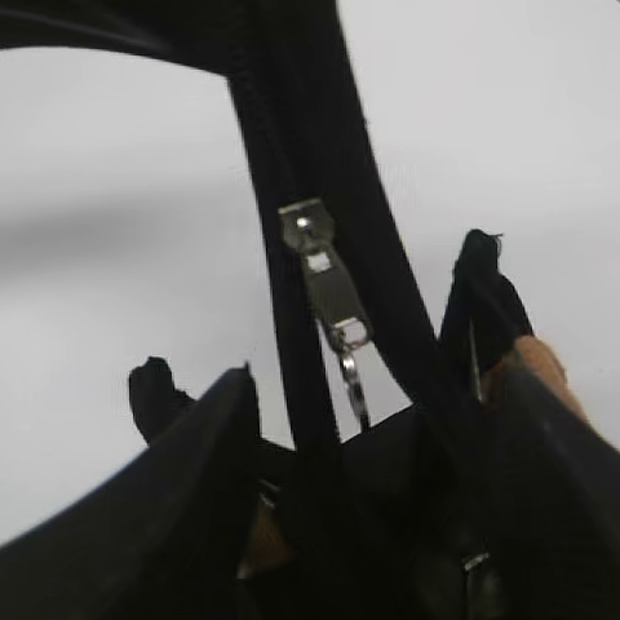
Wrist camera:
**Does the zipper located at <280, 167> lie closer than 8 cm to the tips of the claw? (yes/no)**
yes

